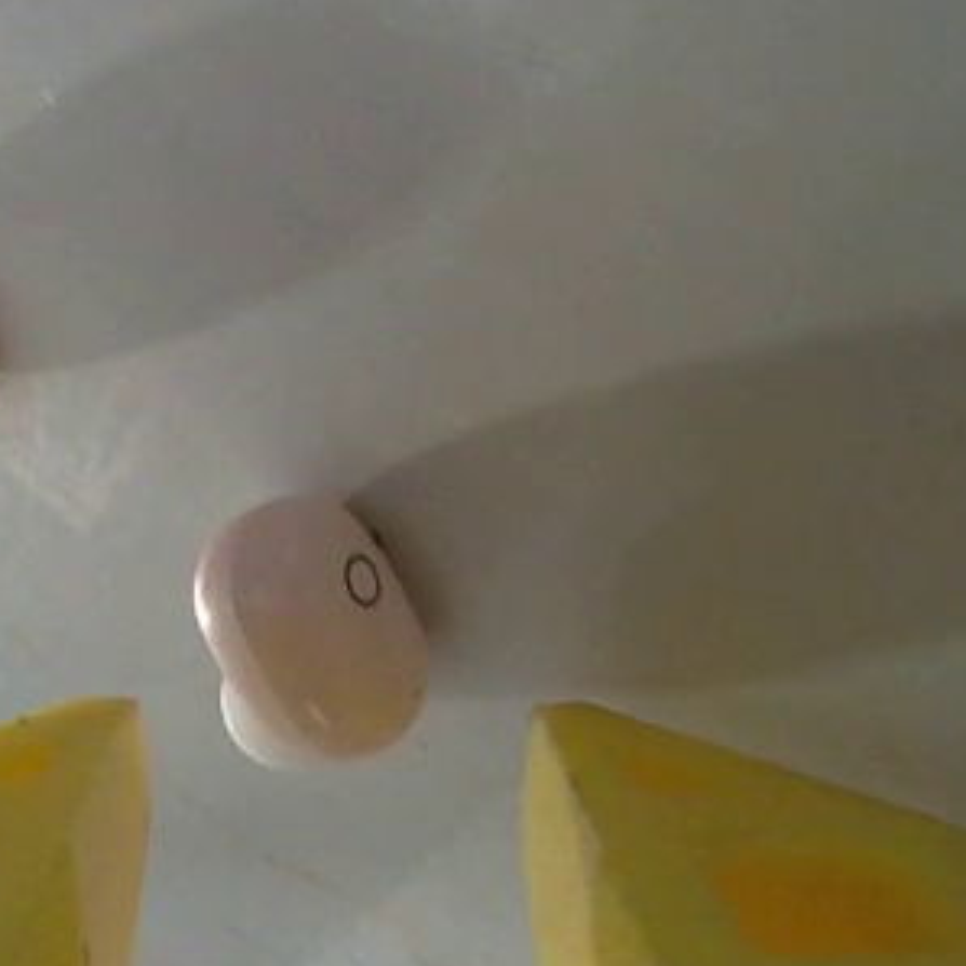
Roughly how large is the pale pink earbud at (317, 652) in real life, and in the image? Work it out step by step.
Actual size: about 2.0 cm
Edges: (276, 501), (346, 757)
Size in pixels = sqrt((346 - 276)^2 + (757 - 501)^2) = 265 px
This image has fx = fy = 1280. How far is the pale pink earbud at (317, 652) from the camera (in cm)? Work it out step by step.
Distance from the camera = focal length * actual size / size in pixels = 1280 * 2.0 / 265 = 9.7 cm
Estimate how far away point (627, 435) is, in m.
0.086
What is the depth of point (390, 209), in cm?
8.8
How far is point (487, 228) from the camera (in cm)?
8.5
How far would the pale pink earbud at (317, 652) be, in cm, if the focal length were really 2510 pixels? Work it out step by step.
Distance from the camera = focal length * actual size / size in pixels = 2510 * 2.0 / 265 = 18.9 cm
